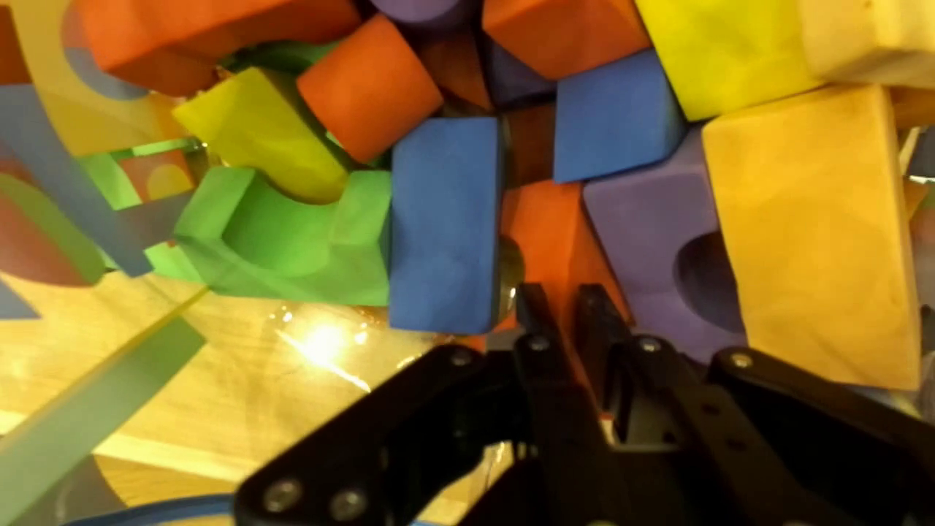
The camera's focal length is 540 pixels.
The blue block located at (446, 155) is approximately 35mm in width.
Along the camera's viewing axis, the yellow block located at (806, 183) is 140mm out.
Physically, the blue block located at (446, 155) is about 68mm in length.
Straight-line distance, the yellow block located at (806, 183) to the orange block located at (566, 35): 74mm.
